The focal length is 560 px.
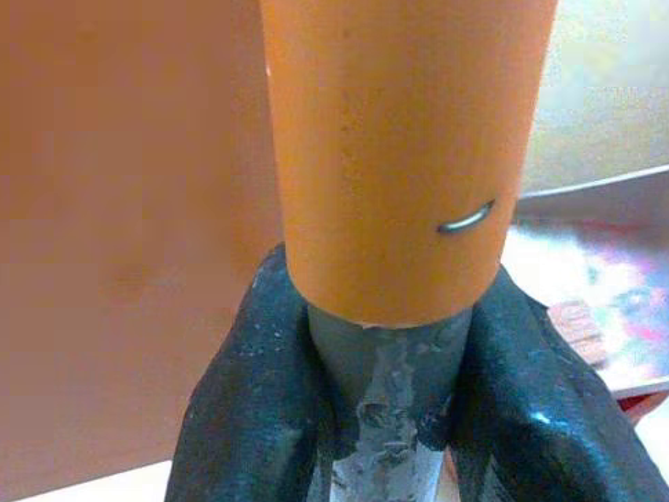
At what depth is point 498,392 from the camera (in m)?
0.065

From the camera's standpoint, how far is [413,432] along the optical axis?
7.8 centimetres

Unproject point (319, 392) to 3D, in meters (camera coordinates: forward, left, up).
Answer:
(0.067, 0.002, -0.017)

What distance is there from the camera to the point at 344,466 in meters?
0.083

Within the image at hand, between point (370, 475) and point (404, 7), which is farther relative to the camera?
point (370, 475)

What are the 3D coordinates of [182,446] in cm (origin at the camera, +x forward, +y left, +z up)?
(6.2, 1.7, -2.1)

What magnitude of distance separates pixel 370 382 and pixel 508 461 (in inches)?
0.69

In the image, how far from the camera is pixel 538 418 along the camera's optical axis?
0.062m

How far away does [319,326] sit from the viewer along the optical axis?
6.7 cm

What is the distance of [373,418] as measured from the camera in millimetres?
74

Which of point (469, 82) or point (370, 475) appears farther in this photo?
point (370, 475)

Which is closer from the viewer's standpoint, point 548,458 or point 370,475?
point 548,458

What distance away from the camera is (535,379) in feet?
0.211

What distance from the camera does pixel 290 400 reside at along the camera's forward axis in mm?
63

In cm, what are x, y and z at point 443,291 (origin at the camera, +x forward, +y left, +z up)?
(6.1, -1.2, -0.4)

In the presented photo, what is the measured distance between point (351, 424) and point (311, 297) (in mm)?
22

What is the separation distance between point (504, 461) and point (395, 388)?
1.5 cm

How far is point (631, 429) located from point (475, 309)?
2.2 cm

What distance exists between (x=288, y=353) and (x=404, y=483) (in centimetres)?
3.5

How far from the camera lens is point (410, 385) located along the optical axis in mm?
70
